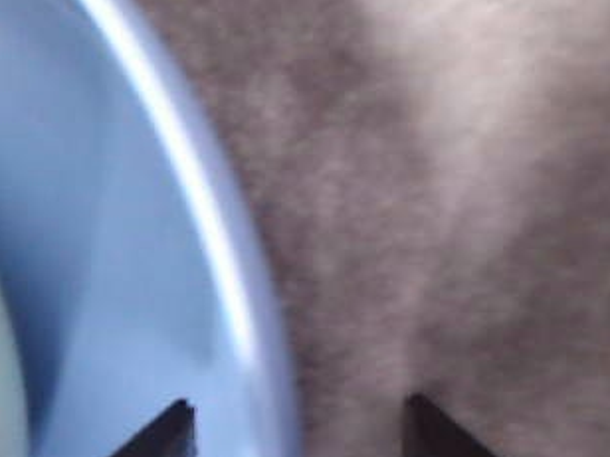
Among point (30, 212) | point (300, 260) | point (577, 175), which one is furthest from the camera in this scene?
point (30, 212)

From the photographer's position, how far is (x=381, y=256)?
119mm

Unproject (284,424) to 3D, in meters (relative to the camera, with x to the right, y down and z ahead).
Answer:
(-0.003, 0.026, 0.119)

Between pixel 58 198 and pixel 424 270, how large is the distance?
0.06 metres

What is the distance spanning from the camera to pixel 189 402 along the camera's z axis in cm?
13.1

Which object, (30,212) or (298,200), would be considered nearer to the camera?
(298,200)

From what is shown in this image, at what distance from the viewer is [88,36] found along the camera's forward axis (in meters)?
0.13

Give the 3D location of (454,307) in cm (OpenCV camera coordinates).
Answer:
(1.9, 1.0, 11.5)

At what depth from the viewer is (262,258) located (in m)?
0.12

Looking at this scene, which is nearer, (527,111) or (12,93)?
(527,111)

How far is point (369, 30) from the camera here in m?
0.11

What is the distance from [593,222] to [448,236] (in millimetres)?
18

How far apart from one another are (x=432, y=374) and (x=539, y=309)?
1.7 cm

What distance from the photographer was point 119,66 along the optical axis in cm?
12.7

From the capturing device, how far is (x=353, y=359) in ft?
0.40

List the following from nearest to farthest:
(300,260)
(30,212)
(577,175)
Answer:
(577,175) → (300,260) → (30,212)

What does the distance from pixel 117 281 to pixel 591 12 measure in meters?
0.08

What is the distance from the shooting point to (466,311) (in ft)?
0.37

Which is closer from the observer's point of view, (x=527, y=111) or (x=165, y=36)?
(x=527, y=111)

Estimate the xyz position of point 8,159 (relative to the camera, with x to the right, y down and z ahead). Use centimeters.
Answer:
(-4.9, -1.1, 14.6)

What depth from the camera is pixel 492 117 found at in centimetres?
10.8

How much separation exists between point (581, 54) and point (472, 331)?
0.04m
